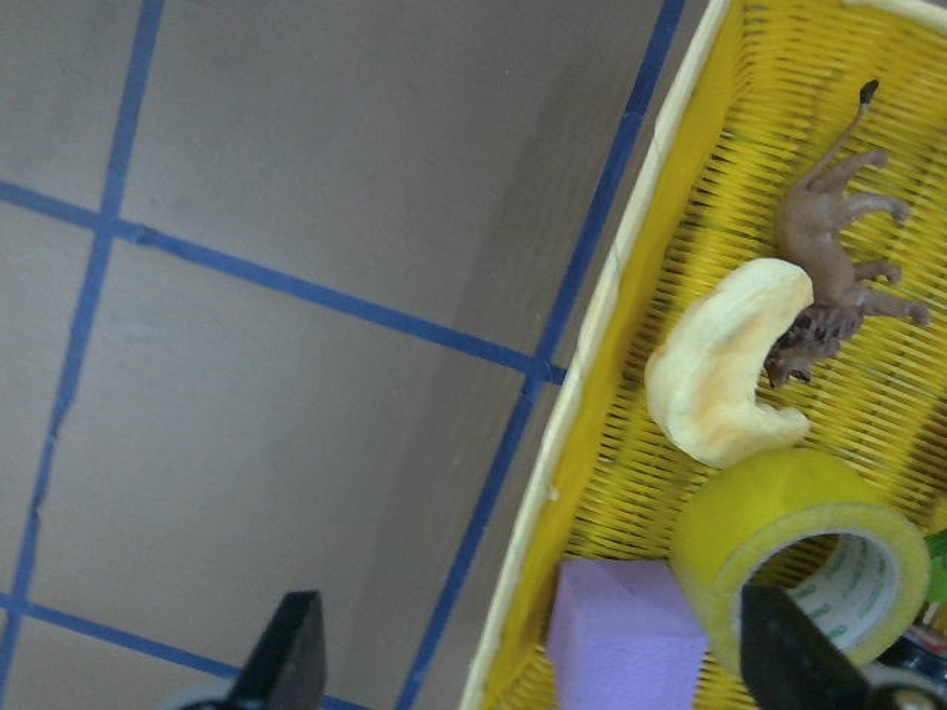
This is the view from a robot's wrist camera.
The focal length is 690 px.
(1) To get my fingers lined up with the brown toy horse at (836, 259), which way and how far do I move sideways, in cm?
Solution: About 15.1 centimetres right, I think.
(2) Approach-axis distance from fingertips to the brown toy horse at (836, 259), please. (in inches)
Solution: Approximately 6.5 inches.
